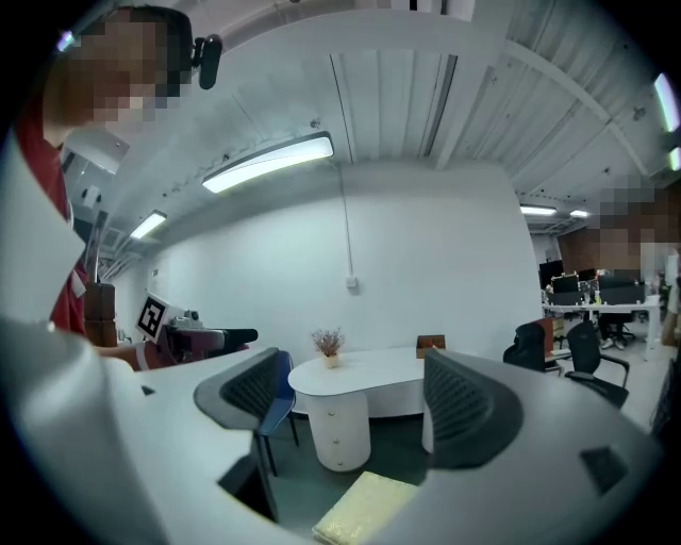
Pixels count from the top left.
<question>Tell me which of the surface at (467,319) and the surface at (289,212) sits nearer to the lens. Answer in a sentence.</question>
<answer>The surface at (467,319) is nearer.</answer>
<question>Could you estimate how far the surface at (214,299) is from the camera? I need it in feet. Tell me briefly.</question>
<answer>5.1 ft or so.</answer>
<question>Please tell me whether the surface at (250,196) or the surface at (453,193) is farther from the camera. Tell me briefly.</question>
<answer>Farther: the surface at (250,196)</answer>
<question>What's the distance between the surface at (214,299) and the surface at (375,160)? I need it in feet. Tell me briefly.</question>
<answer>Around 7.9 ft.</answer>
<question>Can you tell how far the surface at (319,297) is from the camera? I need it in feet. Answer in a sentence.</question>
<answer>It's about 4.5 ft away.</answer>
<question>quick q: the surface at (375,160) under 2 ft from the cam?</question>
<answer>No</answer>
